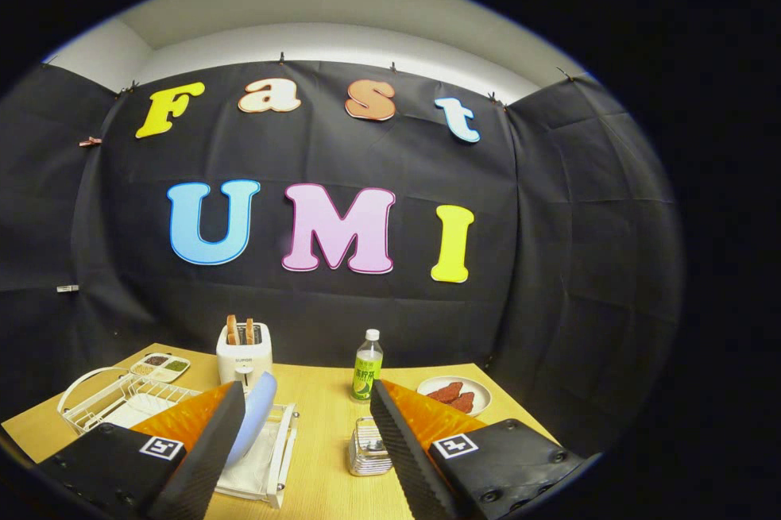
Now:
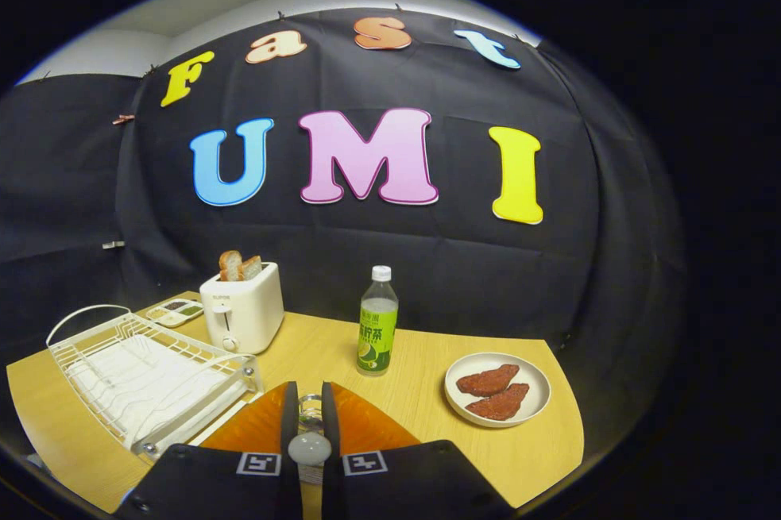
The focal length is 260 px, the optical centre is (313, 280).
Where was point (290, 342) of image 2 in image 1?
[288, 387]
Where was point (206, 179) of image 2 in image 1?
[184, 234]
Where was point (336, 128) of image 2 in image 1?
[318, 202]
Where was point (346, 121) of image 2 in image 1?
[327, 197]
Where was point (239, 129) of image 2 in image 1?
[224, 187]
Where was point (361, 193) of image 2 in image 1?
[334, 264]
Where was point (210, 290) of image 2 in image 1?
[231, 354]
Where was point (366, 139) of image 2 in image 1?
[342, 216]
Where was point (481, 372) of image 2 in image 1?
[438, 389]
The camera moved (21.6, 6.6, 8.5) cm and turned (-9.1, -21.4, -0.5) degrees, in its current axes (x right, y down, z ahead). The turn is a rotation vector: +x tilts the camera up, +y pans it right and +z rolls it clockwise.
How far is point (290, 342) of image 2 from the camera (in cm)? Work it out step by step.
In image 1: (288, 387)
Lens distortion: too large to triangulate
Estimated depth: about 54.3 cm
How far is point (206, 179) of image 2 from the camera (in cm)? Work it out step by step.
In image 1: (184, 234)
Lens distortion: too large to triangulate
Estimated depth: about 70.3 cm
